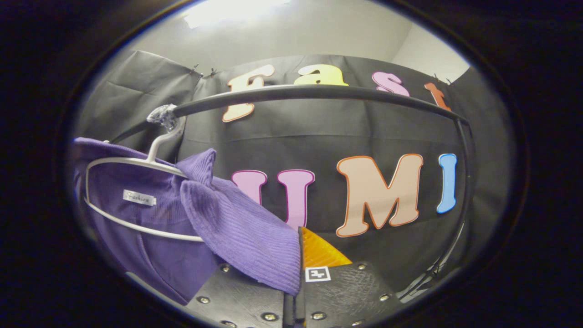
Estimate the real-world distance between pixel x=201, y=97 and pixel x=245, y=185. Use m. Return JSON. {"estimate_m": 0.676}
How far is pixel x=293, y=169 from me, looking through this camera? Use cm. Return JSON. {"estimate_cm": 48.0}
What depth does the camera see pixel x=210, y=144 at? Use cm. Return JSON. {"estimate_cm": 56.9}
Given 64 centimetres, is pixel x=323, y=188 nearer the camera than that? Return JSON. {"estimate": true}
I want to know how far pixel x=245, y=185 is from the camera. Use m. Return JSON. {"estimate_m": 0.502}
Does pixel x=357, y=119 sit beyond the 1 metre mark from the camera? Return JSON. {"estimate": false}
